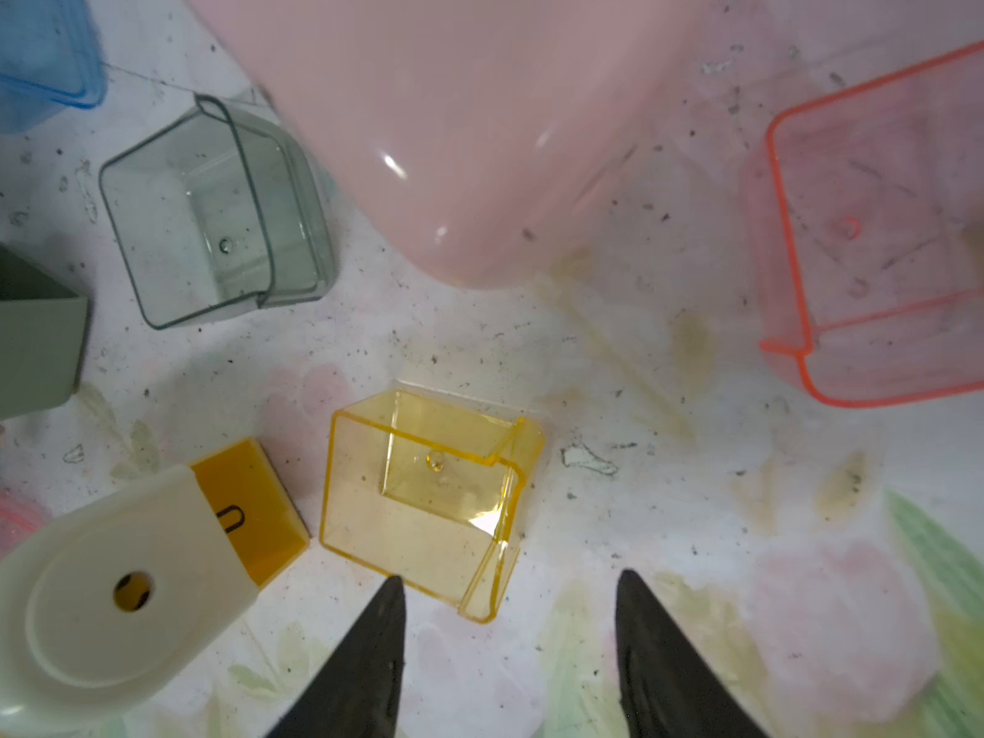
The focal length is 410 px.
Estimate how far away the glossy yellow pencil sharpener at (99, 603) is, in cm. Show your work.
Actual size ≈ 4.6 cm
Edge pixels: (48, 525), (157, 692)
Apparent size = √((157 − 48)² + (692 − 525)²) = 199 px
Depth = focal length × actual size / apparent size = 410 × 4.6 / 199 = 9.5 cm
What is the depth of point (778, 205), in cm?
11.3
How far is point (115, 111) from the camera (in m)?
0.16
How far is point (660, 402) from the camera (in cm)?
12.9
